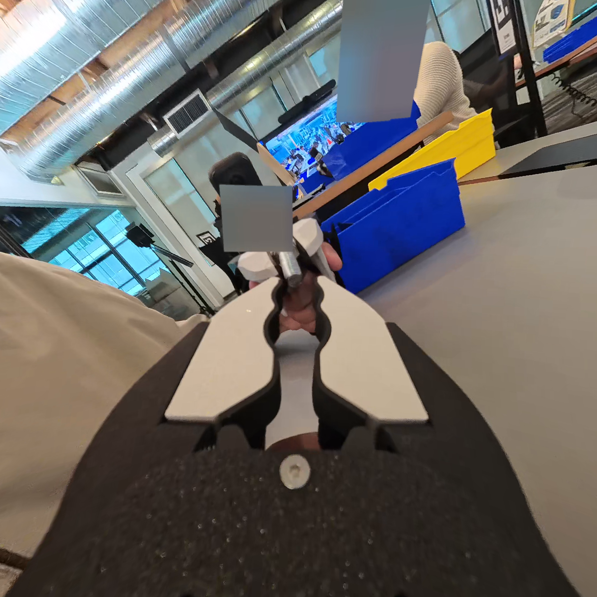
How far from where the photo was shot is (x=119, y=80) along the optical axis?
102.74 inches

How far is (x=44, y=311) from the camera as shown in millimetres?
278

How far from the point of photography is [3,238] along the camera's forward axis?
1177 millimetres

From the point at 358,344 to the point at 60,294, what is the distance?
0.37 m

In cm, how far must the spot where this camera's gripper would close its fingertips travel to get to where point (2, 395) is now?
26.7

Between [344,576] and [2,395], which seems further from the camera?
[2,395]

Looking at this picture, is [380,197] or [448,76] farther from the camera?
[448,76]

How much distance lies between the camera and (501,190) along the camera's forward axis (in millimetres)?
433

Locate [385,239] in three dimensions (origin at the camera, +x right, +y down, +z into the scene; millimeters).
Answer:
(133, -90, 381)

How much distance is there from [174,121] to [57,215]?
84.42 inches

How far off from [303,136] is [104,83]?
7.610 ft

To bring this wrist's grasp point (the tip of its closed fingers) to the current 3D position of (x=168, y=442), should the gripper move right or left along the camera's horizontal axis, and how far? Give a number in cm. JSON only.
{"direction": "left", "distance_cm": 2.9}

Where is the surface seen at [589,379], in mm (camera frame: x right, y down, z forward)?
(171, 47, 147)

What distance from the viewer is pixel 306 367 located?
0.32 m

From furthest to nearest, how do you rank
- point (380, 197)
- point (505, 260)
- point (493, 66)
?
point (493, 66) → point (380, 197) → point (505, 260)

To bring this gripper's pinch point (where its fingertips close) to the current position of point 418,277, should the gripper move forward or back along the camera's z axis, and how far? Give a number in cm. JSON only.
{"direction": "forward", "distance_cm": 20.4}

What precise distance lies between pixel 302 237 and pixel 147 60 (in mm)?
3769

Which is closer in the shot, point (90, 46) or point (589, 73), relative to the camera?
point (90, 46)

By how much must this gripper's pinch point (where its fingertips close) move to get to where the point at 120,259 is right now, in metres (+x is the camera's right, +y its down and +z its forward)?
(-3.249, -0.701, 4.420)

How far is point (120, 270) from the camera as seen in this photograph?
4.61 metres

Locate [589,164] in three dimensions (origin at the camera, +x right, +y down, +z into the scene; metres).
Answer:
(0.430, -0.197, 0.370)

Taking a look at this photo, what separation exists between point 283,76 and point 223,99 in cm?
114.8

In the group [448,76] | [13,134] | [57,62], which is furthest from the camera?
[13,134]

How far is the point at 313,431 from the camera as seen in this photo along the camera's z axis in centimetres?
22.9

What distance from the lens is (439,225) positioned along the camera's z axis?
0.39 m

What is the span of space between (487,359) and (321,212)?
27.41 inches

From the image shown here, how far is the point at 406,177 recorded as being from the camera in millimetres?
481
